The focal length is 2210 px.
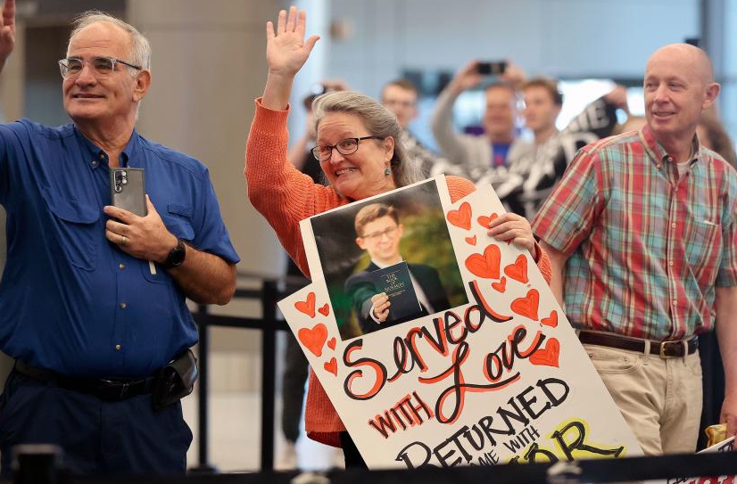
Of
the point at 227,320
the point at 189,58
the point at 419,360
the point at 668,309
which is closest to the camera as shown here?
the point at 419,360

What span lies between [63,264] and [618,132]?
5.87m

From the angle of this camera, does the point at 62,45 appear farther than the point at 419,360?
Yes

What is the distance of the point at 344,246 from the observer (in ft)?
19.7

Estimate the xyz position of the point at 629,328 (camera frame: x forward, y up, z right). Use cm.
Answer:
(731, -29, 86)

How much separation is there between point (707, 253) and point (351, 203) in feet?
6.07

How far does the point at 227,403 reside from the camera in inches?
720

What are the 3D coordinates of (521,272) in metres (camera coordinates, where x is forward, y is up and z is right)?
(6.15, -0.08, 0.43)

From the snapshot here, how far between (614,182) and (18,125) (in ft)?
7.33

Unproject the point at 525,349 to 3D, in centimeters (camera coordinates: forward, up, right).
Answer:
(606, -30, 43)

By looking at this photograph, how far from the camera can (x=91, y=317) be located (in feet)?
19.2

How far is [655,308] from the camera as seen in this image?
287 inches

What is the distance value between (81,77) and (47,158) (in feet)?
0.79

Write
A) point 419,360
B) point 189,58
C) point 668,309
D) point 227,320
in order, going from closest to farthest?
point 419,360
point 668,309
point 227,320
point 189,58

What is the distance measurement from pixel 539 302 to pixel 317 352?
0.65m

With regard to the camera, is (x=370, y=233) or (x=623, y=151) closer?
(x=370, y=233)

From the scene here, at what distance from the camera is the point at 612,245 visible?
738 centimetres

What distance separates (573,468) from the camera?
5.12 meters

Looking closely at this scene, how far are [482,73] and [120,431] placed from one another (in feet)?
25.6

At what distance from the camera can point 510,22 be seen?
37.9 m

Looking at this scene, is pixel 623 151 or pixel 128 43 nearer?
pixel 128 43

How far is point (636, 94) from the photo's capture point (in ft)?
127

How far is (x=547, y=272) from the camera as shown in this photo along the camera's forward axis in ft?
21.2
